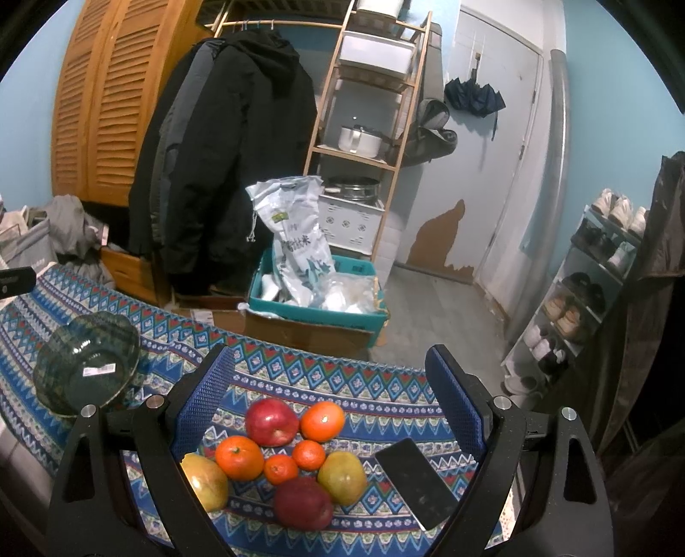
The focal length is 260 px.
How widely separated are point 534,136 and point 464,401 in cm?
196.4

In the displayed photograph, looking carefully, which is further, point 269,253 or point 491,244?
point 491,244

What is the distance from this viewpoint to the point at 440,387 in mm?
94

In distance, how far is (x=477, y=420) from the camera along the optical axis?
0.065 m

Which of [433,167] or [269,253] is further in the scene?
[433,167]

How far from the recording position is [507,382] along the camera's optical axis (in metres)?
0.941

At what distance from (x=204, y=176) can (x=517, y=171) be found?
1.852 meters

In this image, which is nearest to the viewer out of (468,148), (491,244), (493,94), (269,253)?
(269,253)

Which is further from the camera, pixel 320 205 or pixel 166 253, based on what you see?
pixel 320 205

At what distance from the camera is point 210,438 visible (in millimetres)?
294

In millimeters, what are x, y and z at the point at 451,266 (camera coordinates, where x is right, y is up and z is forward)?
(876, 75, 1797)

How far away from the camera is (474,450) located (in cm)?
6.1

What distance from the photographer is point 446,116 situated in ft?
2.441

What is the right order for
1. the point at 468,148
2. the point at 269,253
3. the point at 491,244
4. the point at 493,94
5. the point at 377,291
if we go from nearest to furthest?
the point at 377,291
the point at 269,253
the point at 493,94
the point at 468,148
the point at 491,244

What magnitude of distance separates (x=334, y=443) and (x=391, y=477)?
0.105 meters

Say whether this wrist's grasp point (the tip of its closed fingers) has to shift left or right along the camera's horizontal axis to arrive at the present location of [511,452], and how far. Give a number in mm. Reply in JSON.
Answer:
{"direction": "right", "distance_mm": 48}

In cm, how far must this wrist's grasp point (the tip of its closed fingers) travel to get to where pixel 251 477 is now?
25.3

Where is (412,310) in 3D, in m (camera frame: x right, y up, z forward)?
(0.439, -0.184, 1.385)

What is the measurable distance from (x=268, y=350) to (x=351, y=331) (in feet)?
0.900

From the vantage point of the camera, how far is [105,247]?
82.2 cm

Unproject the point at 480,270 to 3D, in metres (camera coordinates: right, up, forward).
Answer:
(1.126, 0.052, 1.777)

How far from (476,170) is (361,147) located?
1.098 m

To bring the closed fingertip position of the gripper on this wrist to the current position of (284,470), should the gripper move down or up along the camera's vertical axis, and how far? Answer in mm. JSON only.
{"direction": "down", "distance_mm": 200}

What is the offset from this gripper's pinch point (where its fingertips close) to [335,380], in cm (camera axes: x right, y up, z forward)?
(0.6, -14.1, 30.2)

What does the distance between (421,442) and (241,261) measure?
0.663 m

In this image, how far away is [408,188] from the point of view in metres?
1.094

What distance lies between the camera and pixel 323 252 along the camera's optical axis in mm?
787
